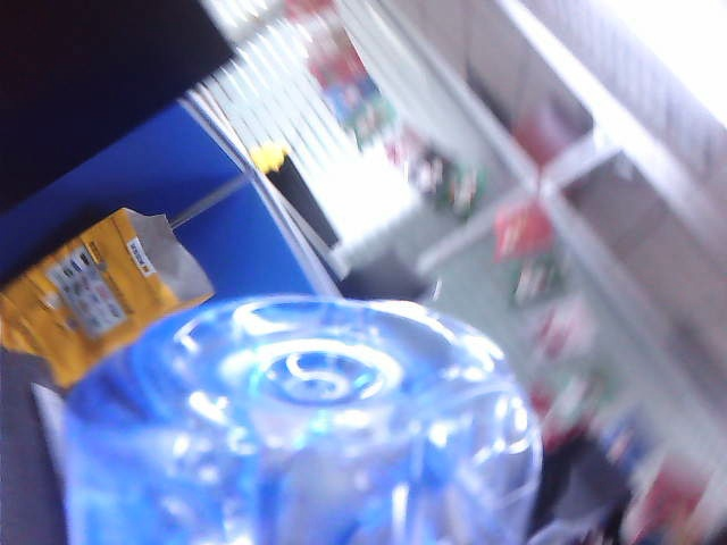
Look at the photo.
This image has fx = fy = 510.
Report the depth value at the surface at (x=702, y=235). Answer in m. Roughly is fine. 2.03 m
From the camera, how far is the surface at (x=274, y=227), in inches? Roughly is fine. 33 in
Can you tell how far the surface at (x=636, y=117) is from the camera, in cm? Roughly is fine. 221 cm
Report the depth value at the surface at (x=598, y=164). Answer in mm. 2229 mm
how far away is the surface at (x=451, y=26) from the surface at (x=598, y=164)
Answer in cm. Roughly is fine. 141 cm
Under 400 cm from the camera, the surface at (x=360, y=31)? Yes
